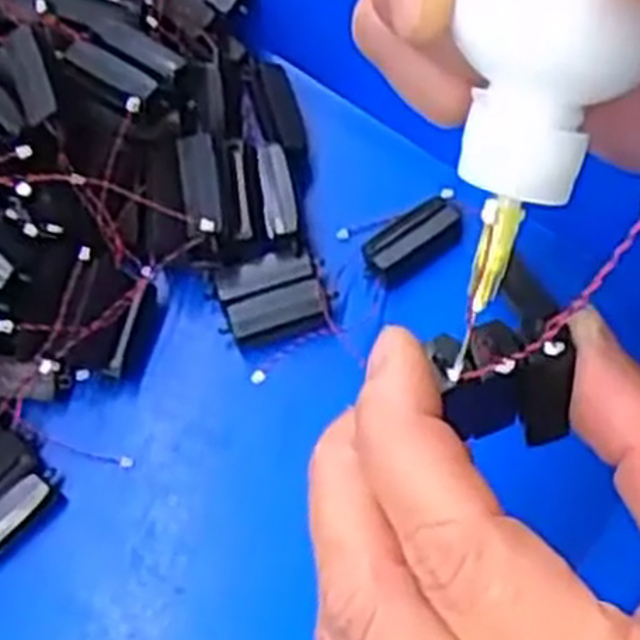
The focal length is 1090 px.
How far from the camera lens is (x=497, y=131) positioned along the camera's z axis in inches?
6.99

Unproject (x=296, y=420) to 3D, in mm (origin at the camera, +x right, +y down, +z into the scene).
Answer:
(-6, 27, 294)

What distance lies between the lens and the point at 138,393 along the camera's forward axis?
0.30 metres

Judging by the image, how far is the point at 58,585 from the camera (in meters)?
0.29

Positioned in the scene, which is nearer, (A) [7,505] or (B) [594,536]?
(B) [594,536]

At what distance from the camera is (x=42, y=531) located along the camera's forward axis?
29.3 cm

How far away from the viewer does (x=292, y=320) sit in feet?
0.98

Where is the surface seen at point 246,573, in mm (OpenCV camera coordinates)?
(-20, 67, 285)

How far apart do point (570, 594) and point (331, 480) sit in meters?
0.05

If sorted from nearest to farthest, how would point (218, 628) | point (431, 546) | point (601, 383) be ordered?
point (431, 546)
point (601, 383)
point (218, 628)

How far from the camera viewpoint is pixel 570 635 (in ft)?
0.54

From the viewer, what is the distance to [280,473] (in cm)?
29.1

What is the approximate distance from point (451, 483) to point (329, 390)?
4.69 inches

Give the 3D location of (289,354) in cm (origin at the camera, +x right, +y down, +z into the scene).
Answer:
(-0.8, 1.0, 29.8)

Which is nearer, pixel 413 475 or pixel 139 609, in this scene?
pixel 413 475

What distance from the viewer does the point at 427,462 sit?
0.587 ft

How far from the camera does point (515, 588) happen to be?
167mm

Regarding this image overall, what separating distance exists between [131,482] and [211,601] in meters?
0.04

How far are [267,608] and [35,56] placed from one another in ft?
0.51

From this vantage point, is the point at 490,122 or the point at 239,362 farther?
the point at 239,362

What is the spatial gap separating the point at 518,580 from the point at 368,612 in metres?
0.03

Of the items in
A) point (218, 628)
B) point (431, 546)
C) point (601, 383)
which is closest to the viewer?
point (431, 546)

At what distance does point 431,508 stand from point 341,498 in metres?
0.02
